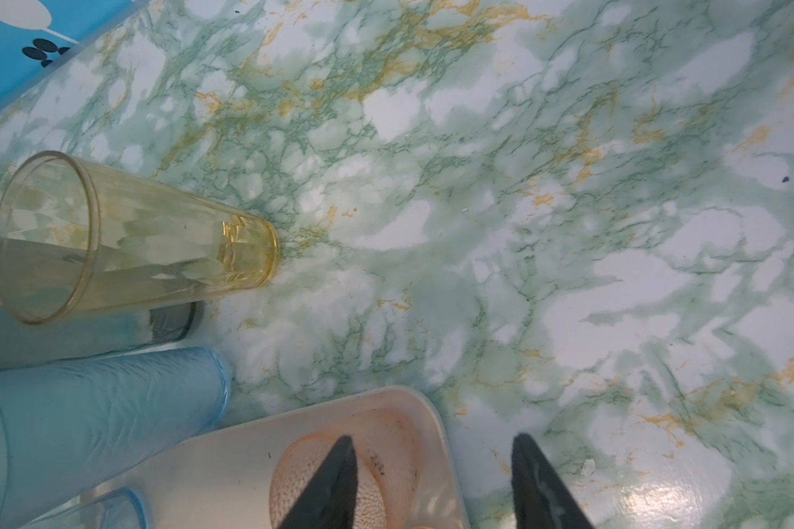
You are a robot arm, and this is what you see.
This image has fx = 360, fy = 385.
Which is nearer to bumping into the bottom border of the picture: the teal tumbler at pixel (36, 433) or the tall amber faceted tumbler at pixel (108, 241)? the teal tumbler
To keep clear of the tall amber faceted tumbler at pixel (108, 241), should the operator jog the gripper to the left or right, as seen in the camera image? right
